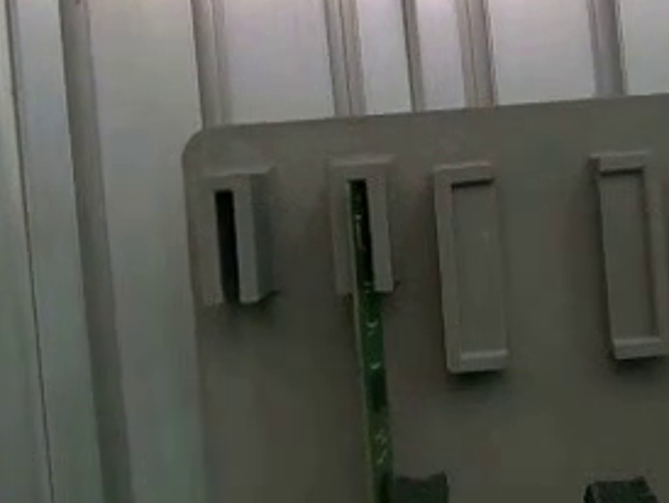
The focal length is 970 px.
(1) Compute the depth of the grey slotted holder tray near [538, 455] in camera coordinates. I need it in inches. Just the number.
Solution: 11.2
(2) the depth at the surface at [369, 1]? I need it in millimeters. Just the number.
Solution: 288
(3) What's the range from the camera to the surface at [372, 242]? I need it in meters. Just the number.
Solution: 0.263
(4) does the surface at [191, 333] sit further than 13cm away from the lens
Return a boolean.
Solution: true
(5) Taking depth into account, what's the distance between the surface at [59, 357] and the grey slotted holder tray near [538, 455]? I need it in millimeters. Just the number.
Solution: 145
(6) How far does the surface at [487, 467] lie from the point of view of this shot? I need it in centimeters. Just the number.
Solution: 28.7
